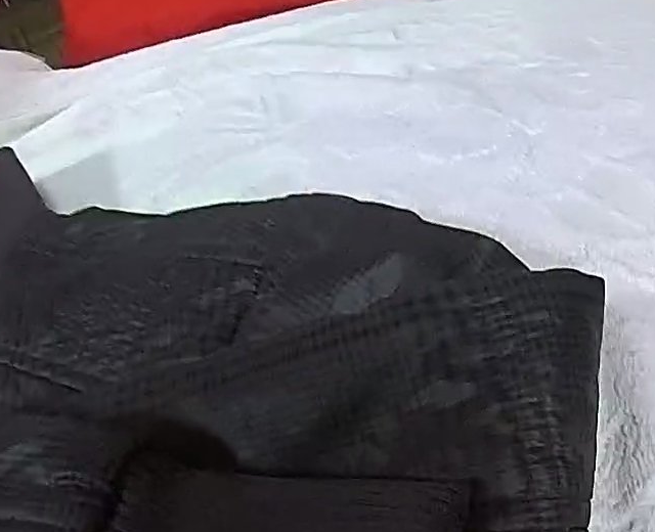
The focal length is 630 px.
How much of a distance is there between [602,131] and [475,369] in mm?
191

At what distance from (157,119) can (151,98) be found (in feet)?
0.124

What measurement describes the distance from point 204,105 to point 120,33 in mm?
254

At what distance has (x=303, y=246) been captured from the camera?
19.6 cm

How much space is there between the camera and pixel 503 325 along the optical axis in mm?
147

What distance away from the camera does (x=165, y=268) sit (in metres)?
0.211

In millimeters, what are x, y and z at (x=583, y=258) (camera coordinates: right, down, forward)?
(91, -8, 214)

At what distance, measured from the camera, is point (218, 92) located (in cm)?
39.0

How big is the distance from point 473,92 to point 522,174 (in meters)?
0.086

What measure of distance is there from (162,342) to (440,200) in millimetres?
127

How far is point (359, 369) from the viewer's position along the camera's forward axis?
0.486 feet

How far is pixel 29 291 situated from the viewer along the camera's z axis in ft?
0.748

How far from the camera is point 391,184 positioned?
0.879ft

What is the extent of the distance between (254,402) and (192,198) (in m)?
0.166

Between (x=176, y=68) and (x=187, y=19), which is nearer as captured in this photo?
(x=176, y=68)

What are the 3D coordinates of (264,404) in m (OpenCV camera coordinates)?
(-0.015, 0.034, 0.150)

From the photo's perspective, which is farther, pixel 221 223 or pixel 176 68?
pixel 176 68

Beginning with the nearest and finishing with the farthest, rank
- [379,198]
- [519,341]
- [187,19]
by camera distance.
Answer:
1. [519,341]
2. [379,198]
3. [187,19]

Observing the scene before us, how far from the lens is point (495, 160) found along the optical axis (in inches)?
10.64

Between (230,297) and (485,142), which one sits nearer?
(230,297)

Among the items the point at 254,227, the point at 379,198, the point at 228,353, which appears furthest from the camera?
the point at 379,198

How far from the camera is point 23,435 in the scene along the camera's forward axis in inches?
5.46

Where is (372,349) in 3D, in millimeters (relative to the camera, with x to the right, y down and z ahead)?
(11, 20, 151)
